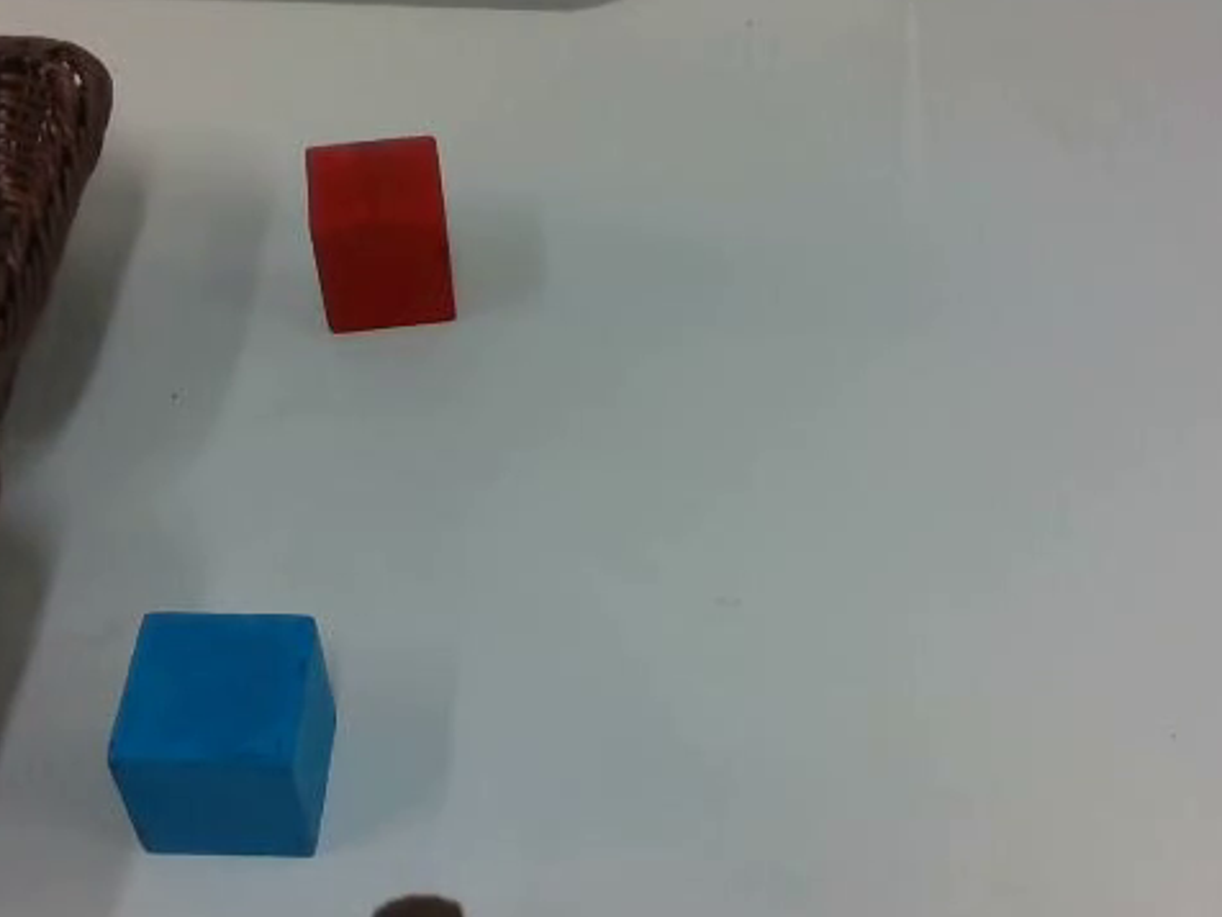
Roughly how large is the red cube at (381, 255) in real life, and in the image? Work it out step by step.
Physical size ≈ 6.7 cm
Endpoints: (369, 141), (389, 325)
Apparent size = √((389 − 369)² + (325 − 141)²) = 185 px
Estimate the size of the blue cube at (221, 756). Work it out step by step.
Physical size ≈ 6.7 cm
Endpoints: (218, 854), (226, 615)
Apparent size = √((226 − 218)² + (854 − 615)²) = 239 px
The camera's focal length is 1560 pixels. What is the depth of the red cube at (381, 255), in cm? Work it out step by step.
Depth = focal length × physical size ÷ apparent size = 1560 × 6.7 ÷ 185 = 56.5 cm
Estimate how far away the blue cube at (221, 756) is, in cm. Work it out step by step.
Depth = focal length × physical size ÷ apparent size = 1560 × 6.7 ÷ 239 = 43.7 cm
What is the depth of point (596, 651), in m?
0.483
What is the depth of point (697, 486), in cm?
52.6
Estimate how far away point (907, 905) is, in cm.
42.3
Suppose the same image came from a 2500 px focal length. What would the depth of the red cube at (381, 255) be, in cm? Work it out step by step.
Depth = focal length × physical size ÷ apparent size = 2500 × 6.7 ÷ 185 = 90.5 cm
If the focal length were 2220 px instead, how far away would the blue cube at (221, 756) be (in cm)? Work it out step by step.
Depth = focal length × physical size ÷ apparent size = 2220 × 6.7 ÷ 239 = 62.2 cm
